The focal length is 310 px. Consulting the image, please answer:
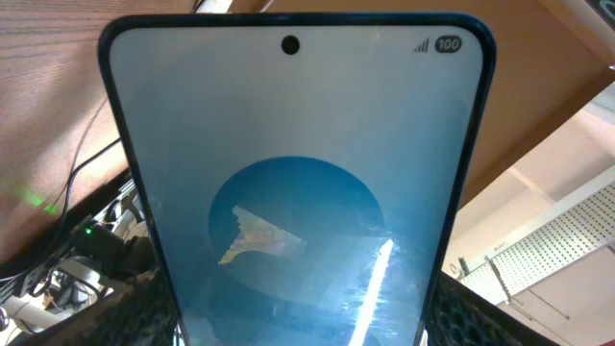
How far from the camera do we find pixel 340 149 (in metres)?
0.07

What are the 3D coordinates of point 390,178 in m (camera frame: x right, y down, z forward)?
(0.019, 0.001, 0.072)

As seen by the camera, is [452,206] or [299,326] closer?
[452,206]

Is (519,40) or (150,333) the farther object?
(519,40)

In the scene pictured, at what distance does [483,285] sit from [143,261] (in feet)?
8.48

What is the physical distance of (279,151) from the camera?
2.77 inches

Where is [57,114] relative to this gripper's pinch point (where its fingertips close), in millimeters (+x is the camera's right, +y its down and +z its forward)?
(-243, -91, 204)

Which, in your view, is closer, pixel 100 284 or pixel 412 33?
pixel 412 33

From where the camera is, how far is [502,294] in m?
2.25

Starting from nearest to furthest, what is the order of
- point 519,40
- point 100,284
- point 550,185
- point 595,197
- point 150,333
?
point 150,333 < point 100,284 < point 519,40 < point 595,197 < point 550,185

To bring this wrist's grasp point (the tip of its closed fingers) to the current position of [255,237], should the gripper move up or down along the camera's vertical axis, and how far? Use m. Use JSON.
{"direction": "up", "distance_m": 0.017}

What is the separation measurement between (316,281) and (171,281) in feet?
0.13

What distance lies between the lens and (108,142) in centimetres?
44.5

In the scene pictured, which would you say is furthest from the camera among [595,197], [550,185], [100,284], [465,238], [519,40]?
[465,238]

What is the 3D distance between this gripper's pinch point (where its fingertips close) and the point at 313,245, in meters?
0.02

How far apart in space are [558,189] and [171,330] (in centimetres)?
275.0

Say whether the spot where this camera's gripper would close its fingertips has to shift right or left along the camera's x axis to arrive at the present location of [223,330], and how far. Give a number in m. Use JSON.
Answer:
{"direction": "left", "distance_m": 0.025}

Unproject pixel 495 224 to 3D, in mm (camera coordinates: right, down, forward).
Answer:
(1479, 402, 2448)

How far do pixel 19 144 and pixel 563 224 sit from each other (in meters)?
2.72

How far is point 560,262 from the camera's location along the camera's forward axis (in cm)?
201.3

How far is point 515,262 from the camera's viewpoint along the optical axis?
225.0 centimetres

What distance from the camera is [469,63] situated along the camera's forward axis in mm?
60

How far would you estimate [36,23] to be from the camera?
21.8 cm

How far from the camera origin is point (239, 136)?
69 millimetres

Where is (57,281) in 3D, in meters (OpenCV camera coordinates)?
(-0.390, 0.167, 0.480)

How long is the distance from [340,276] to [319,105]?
0.156ft

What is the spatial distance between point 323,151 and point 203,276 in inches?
1.95
